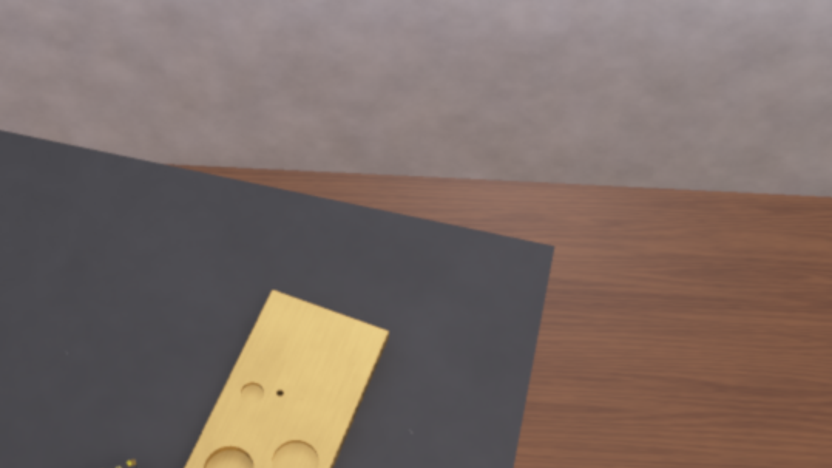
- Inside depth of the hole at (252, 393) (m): 0.003
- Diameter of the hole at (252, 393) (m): 0.015
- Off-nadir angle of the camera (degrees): 32
